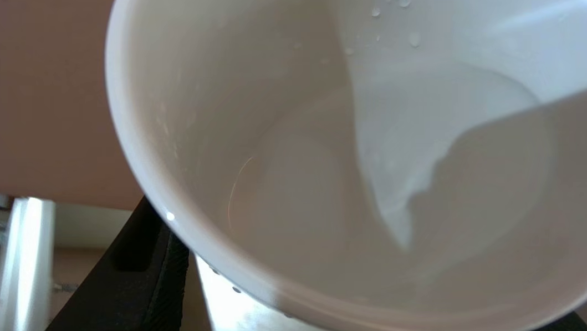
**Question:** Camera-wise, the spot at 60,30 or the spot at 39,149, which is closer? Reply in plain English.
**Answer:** Between the spot at 60,30 and the spot at 39,149, the one more in the foreground is the spot at 60,30.

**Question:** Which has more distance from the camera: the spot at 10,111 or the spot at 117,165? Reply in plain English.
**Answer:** Of the spot at 117,165 and the spot at 10,111, the more distant from the viewpoint is the spot at 117,165.

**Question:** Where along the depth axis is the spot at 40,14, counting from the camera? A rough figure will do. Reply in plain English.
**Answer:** From where the picture was taken, the spot at 40,14 is about 0.25 m away.

